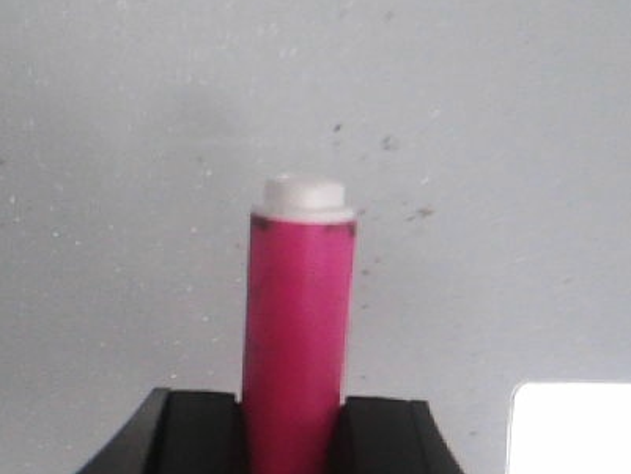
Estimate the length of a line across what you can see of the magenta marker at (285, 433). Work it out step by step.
Real span ≈ 1.2 cm
Opposite edges: (247, 432), (330, 436)
Apparent span = √((330 − 247)² + (436 − 432)²) = 83 px
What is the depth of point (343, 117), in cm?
14.5
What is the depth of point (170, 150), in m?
0.145
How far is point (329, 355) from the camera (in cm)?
10.6
